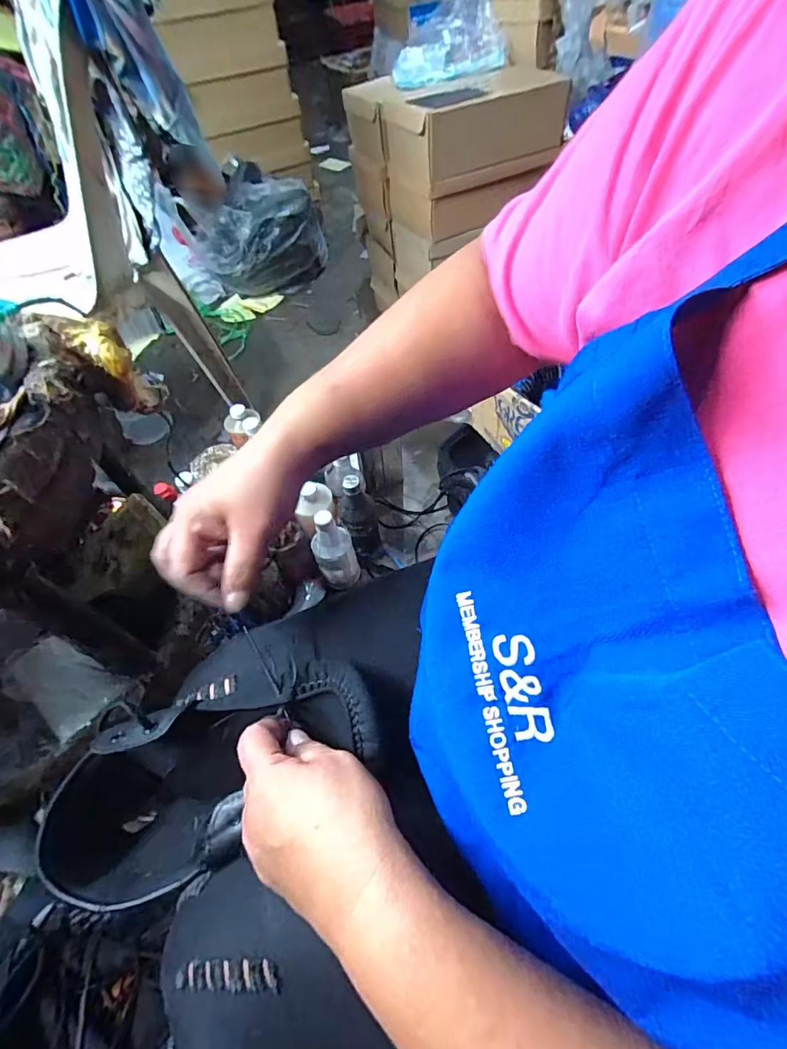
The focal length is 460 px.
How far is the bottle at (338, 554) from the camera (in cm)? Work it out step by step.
Endpoints: (320, 510), (345, 589)
True size ≈ 14.4 cm
Size in pixels = √((345 - 320)² + (589 - 510)²) = 83 px
Distance from the camera = focal length × true size / size in pixels = 460 × 14.4 / 83 = 79.8 cm
